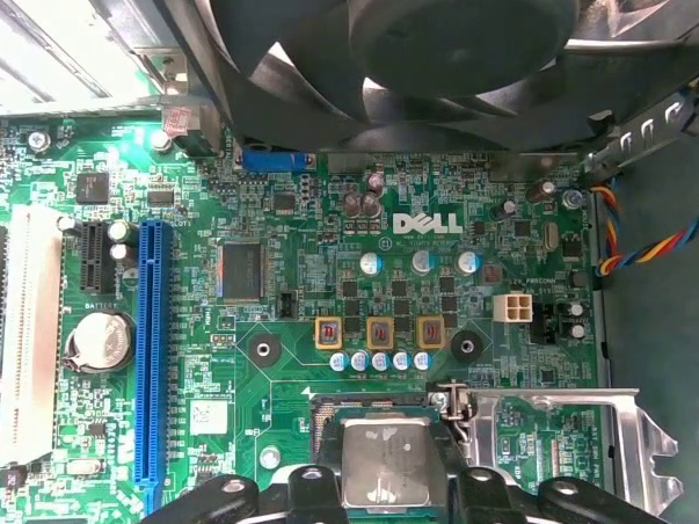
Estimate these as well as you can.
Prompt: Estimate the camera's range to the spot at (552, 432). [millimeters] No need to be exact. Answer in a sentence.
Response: The camera is 167mm from the spot at (552, 432).

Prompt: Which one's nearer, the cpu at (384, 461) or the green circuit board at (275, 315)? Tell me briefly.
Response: The cpu.

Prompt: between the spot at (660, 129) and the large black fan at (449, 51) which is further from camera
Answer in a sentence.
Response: The spot at (660, 129) is further.

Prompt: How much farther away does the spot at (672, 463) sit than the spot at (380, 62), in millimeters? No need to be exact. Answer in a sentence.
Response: It's 61mm deeper.

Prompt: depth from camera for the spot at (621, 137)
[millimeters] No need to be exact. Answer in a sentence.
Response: The camera is 165mm from the spot at (621, 137).

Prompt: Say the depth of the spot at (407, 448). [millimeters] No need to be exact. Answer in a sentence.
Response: I'd estimate 140mm.

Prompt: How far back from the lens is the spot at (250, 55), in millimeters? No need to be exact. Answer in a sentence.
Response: It's about 90mm away.

